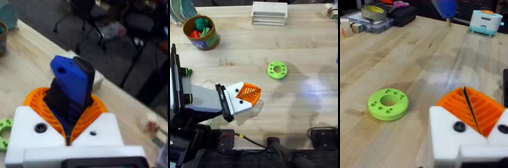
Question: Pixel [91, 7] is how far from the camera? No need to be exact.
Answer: 2.1 metres

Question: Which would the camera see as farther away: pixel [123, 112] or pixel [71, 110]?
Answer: pixel [123, 112]

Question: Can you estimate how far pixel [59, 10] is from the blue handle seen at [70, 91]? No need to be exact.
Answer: 3.3 metres

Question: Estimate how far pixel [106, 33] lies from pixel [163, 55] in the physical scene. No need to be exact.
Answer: 1.0 metres

